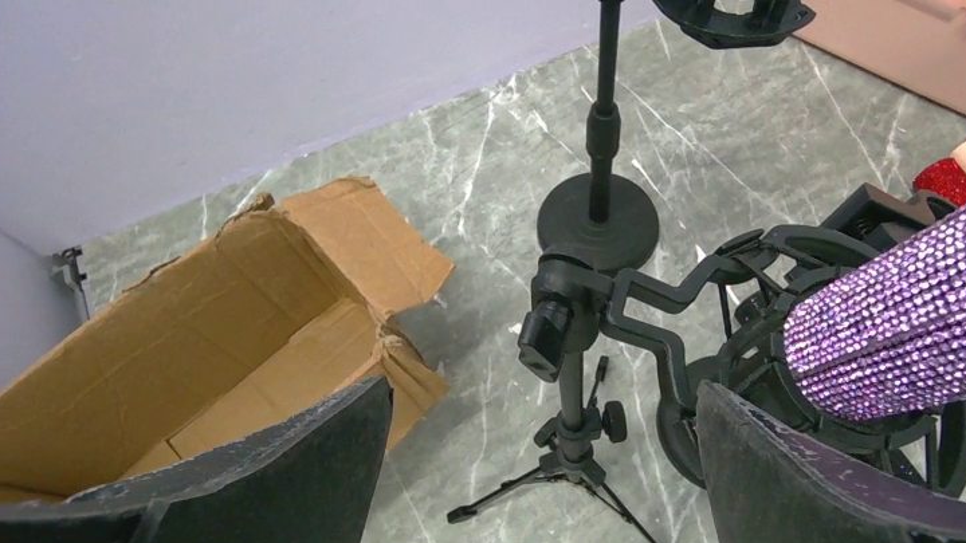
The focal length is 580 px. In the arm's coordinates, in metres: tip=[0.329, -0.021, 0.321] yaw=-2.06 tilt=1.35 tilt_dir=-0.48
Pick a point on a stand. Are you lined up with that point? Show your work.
Stand: pixel (597, 211)
Where the gripper would land, going straight down: (571, 534)
Offset right in the picture ≈ 0.022 m
Offset up in the picture ≈ 0.259 m
Picture right, in the arm's axes = (cos(yaw), sin(yaw)) = (cos(-2.06), sin(-2.06)) = (-0.470, -0.883)
Picture up, in the arm's axes = (-sin(yaw), cos(yaw)) = (0.883, -0.470)
Move = offset right · picture right + offset up · picture up = 0.022 · (-0.470, -0.883) + 0.259 · (0.883, -0.470) = (0.218, -0.141) m
Goal = tip + move = (0.329, -0.021) + (0.218, -0.141) = (0.547, -0.162) m
Distance to move = √(0.218² + (-0.141)²) = 0.260 m
Lined up (within 0.02 m)? 0.260 ≥ 0.02, so no
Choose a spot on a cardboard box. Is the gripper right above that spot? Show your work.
Cardboard box: pixel (248, 327)
Where the gripper would land, going straight down: (571, 534)
Offset right in the picture ≈ -0.248 m
Offset up in the picture ≈ 0.142 m
Picture right, in the arm's axes = (cos(yaw), sin(yaw)) = (cos(-2.06), sin(-2.06)) = (-0.470, -0.883)
Picture up, in the arm's axes = (-sin(yaw), cos(yaw)) = (0.883, -0.470)
Move = offset right · picture right + offset up · picture up = -0.248 · (-0.470, -0.883) + 0.142 · (0.883, -0.470) = (0.242, 0.152) m
Goal = tip + move = (0.329, -0.021) + (0.242, 0.152) = (0.571, 0.131) m
Distance to move = √(0.242² + 0.152²) = 0.286 m
Lined up (within 0.02 m)? 0.286 ≥ 0.02, so no
